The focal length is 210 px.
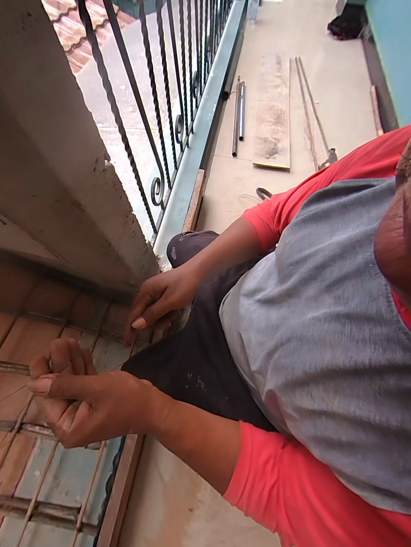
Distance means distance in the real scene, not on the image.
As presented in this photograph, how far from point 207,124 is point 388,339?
131.1cm

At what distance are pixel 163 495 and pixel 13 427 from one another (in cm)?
46.7

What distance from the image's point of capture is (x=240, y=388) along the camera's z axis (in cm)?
43.5

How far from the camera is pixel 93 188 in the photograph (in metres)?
0.306

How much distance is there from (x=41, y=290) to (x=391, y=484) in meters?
0.816

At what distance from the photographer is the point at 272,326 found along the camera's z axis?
1.025ft

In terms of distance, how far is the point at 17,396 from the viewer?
592 mm

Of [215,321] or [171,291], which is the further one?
[215,321]

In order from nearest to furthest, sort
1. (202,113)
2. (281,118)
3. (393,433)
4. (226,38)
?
(393,433)
(202,113)
(281,118)
(226,38)

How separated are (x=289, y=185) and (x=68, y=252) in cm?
104.5

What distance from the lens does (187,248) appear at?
1.963 ft

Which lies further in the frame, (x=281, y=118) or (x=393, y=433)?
(x=281, y=118)

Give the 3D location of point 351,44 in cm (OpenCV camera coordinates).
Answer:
(105.8, -166.3, 153.3)

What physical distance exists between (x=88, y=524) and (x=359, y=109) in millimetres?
2339

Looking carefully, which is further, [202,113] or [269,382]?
[202,113]

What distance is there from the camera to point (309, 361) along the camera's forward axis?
0.217 m

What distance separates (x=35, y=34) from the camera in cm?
18.5

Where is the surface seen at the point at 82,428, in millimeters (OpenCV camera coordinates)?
(-126, 159, 216)

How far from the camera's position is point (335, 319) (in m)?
0.211

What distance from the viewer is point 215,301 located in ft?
1.758

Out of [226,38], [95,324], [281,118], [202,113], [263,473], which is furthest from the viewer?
[226,38]

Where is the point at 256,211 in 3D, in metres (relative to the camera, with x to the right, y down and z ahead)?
(0.103, -0.126, 0.428)

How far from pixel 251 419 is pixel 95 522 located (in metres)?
0.491
